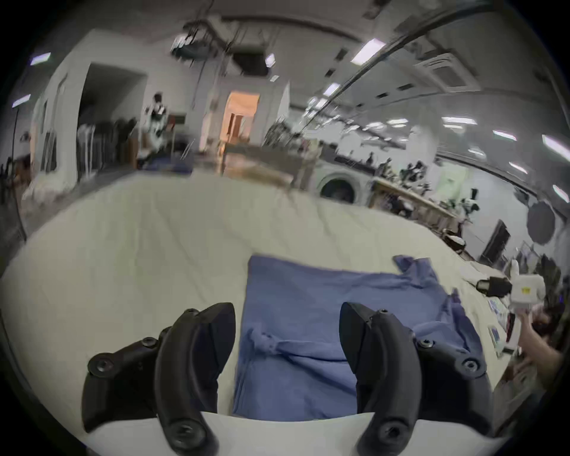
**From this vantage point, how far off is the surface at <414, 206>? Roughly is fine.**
148 in from the camera.

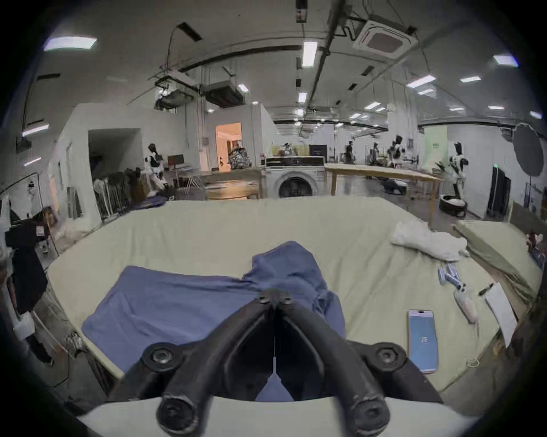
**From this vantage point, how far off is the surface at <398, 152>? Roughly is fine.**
120 in from the camera.

